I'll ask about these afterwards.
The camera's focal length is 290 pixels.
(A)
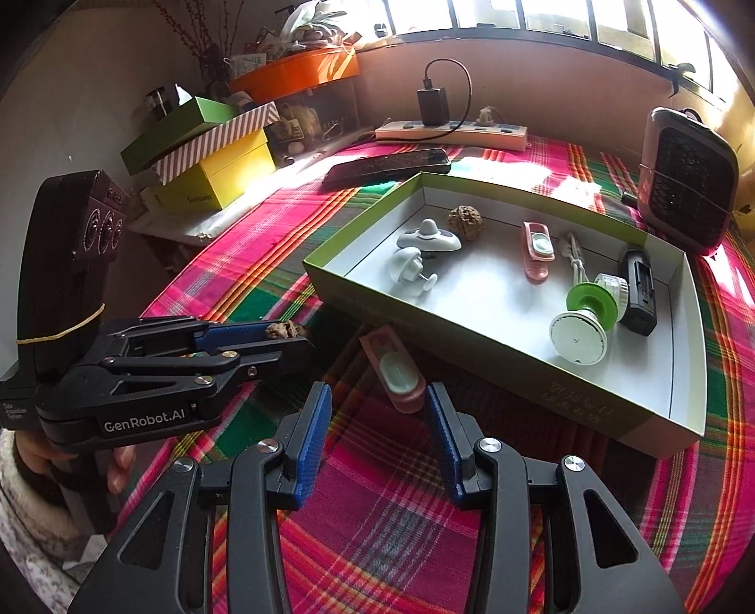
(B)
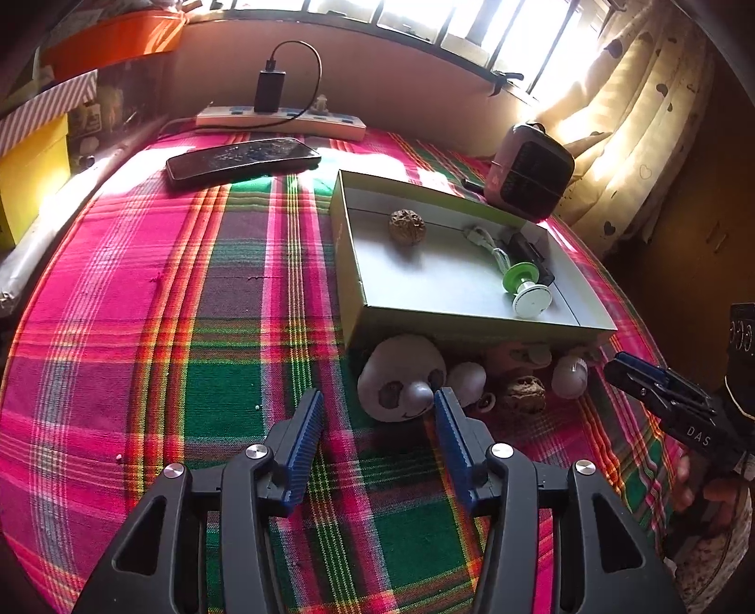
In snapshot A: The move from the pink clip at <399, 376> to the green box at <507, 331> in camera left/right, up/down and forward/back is 0.065 meters to the right, 0.018 meters up and 0.026 meters forward.
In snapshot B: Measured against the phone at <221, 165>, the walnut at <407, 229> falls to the right in the image.
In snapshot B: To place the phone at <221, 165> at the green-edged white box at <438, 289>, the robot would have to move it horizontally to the right in the image.
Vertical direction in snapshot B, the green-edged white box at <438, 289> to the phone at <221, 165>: up.
